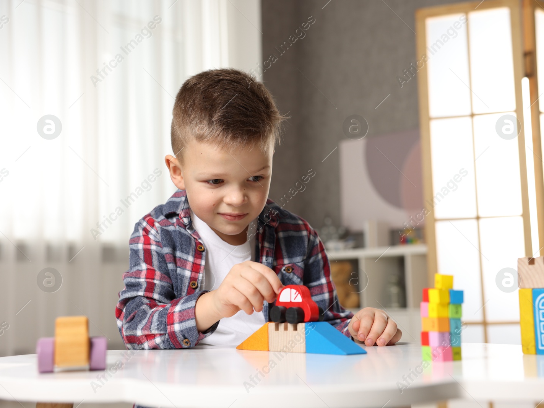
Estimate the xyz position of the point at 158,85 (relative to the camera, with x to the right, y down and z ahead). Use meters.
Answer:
(-0.60, -0.63, 2.91)

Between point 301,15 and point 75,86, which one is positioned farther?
point 301,15

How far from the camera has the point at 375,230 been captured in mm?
3457

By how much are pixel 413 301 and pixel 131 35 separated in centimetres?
207

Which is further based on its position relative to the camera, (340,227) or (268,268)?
(340,227)

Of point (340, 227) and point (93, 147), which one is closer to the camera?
point (93, 147)

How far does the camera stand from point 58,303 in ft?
7.92

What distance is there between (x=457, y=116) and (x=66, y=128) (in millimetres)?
2040

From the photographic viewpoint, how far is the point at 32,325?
2337 mm

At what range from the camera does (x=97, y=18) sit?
2.67 m

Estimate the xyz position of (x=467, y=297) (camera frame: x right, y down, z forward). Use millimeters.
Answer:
(1051, 502, 2948)

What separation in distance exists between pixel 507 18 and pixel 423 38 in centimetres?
44

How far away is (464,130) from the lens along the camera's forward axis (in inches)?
119

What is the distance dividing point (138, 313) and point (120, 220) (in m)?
1.87

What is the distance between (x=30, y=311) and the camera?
234 centimetres

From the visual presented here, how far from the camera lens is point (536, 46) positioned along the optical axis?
9.39 feet

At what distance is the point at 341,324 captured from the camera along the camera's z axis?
104cm

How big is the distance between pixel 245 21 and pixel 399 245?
1653 mm

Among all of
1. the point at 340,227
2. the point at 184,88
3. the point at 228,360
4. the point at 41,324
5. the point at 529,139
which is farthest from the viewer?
the point at 340,227

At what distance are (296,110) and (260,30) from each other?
67 centimetres

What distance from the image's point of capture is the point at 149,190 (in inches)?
111

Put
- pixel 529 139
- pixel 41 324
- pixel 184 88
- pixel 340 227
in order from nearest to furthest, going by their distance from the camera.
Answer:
pixel 184 88
pixel 41 324
pixel 529 139
pixel 340 227

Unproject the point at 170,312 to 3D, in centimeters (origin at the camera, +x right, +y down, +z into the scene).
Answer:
(-16, 17, 85)
